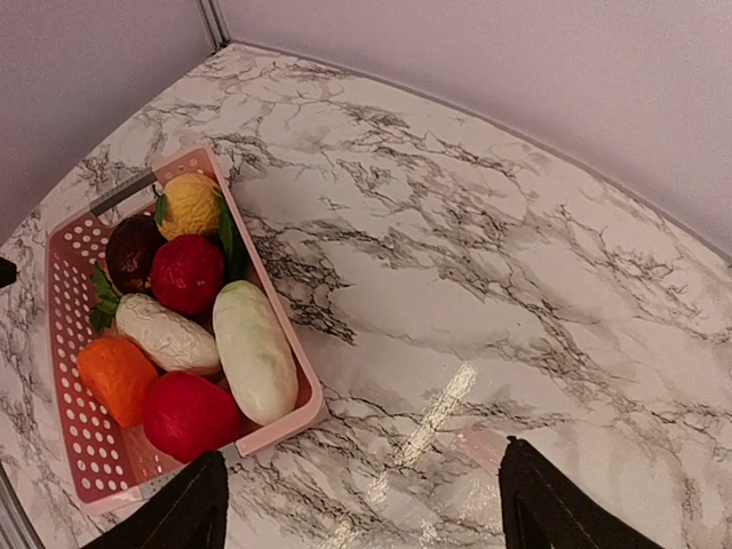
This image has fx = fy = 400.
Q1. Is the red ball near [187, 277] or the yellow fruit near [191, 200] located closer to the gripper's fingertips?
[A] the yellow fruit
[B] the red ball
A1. B

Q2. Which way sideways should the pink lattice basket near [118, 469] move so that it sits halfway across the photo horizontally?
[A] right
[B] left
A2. A

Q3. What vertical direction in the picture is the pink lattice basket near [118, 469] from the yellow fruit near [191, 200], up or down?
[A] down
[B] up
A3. A

